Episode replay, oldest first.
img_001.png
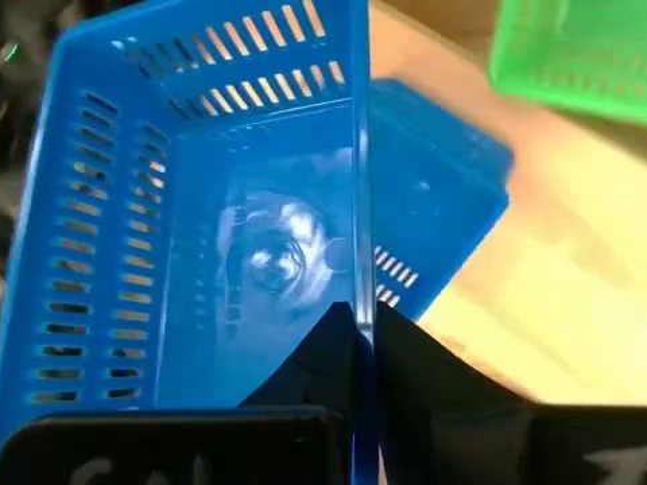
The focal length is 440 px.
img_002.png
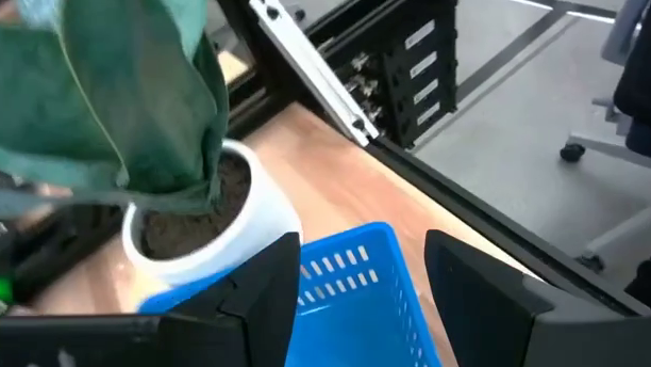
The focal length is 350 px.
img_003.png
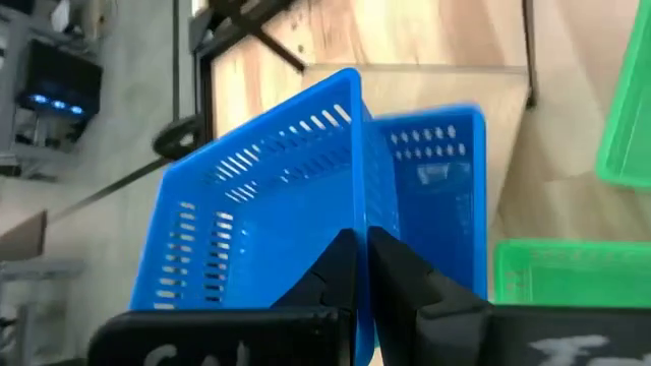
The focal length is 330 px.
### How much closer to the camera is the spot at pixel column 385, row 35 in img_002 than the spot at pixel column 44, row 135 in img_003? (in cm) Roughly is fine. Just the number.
216

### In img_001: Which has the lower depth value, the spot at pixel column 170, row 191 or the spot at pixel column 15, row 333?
spot at pixel column 15, row 333

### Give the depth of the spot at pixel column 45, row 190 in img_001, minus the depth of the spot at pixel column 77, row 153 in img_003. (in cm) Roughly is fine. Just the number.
-256

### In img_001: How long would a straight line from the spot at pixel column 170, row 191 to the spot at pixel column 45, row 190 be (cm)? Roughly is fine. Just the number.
5

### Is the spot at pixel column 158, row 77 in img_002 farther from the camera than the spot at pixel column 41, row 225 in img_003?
no

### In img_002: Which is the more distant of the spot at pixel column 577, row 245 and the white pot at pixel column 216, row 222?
spot at pixel column 577, row 245

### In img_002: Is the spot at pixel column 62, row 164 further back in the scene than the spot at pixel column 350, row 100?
no

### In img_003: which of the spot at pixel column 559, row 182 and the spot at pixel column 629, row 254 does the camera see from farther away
spot at pixel column 559, row 182

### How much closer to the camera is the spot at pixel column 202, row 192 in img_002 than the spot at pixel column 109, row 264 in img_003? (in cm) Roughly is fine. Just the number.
191

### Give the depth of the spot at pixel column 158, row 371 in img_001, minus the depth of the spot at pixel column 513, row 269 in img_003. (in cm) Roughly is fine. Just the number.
-4

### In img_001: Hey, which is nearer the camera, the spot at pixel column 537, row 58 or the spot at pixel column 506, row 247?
spot at pixel column 537, row 58

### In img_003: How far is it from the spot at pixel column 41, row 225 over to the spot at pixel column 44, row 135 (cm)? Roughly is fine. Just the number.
77

